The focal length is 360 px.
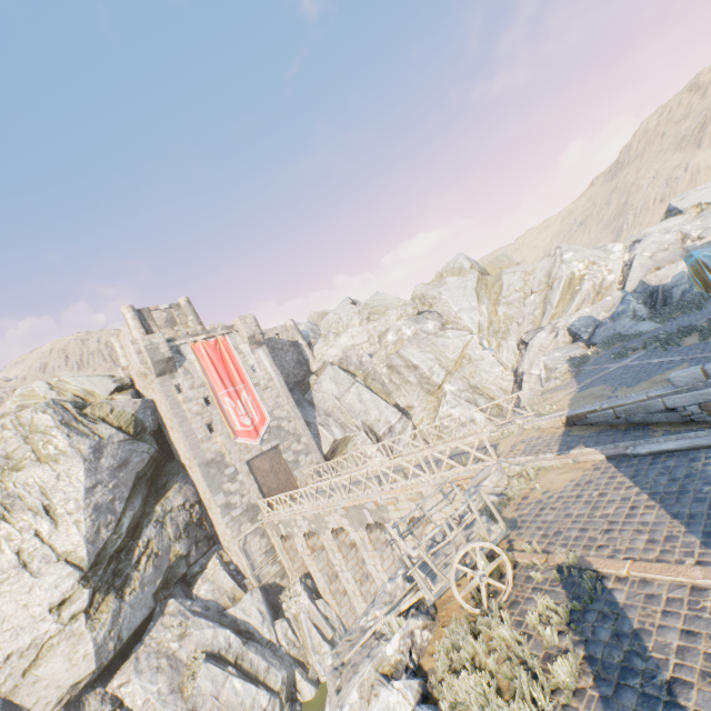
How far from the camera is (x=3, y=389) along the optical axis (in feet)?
214

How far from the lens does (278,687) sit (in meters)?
18.3

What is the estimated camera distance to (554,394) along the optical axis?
1730cm

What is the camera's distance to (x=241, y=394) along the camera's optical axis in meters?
27.2

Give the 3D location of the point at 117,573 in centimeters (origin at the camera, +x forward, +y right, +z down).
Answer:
(1877, -1258, 1152)

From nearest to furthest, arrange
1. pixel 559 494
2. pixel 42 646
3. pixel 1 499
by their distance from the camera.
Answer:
pixel 559 494 → pixel 42 646 → pixel 1 499

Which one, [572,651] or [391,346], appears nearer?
[572,651]

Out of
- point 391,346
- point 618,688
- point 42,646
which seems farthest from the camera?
point 391,346

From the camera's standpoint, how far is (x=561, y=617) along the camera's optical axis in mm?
5602

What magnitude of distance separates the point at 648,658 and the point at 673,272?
2701 cm

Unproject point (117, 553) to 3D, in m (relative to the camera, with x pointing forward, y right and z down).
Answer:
(19.16, -12.84, 10.69)

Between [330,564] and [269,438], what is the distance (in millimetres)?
9778

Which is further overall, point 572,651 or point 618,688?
point 572,651

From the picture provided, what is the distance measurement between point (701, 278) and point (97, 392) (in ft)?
109

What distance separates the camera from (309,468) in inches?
1115

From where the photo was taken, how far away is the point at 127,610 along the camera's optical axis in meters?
18.0

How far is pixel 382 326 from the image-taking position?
37500 millimetres

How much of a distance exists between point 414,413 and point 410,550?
87.6 ft

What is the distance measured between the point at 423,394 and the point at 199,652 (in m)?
23.4

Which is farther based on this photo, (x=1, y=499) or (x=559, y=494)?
(x=1, y=499)

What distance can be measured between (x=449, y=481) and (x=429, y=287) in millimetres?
31826

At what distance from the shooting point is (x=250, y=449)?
85.2 ft

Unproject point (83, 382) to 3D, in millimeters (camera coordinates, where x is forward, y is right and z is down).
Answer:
(24703, -18875, 1891)
